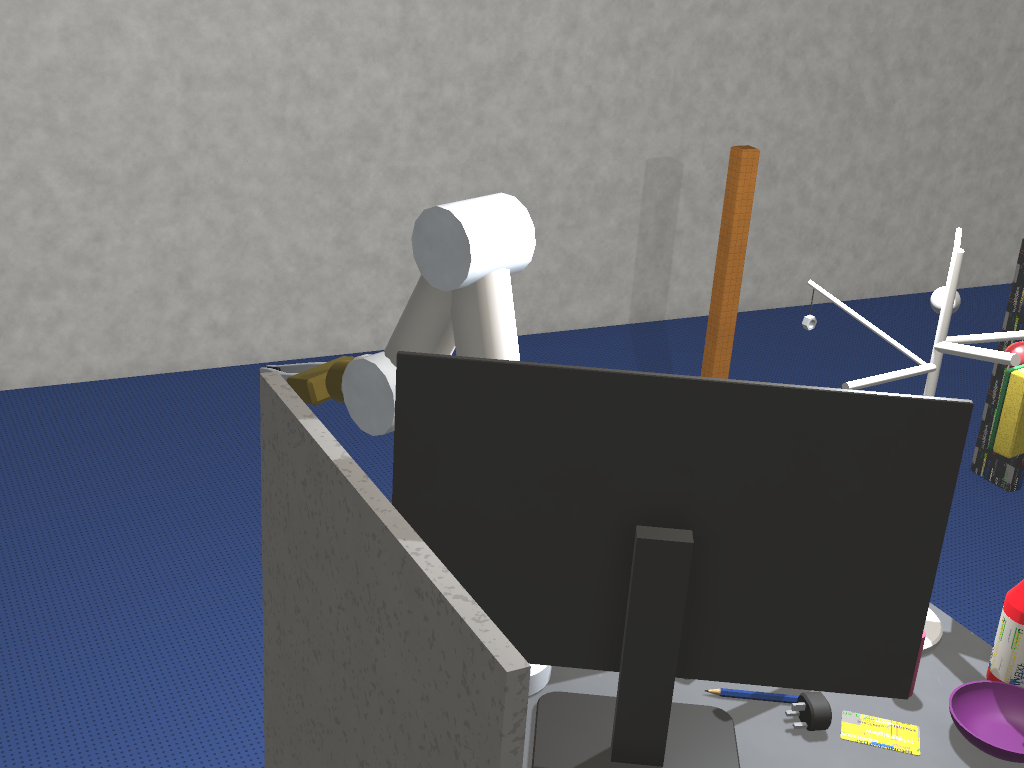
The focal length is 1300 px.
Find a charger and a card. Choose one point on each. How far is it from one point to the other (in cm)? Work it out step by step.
Charger: pixel (811, 711), depth ≈ 143.5 cm
Card: pixel (880, 733), depth ≈ 145.4 cm
Offset in the image plane ≈ 8.7 cm
Depth offset = 145.4 − 143.5 = 1.9 cm
Distance = √(offset in the image plane² + depth offset²) = √(8.7² + 1.9²) = 8.9 cm
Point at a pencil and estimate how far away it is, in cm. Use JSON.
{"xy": [754, 695], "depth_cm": 149.3}
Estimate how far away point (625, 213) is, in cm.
454.4
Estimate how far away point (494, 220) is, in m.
1.338
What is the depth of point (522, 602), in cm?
132.9
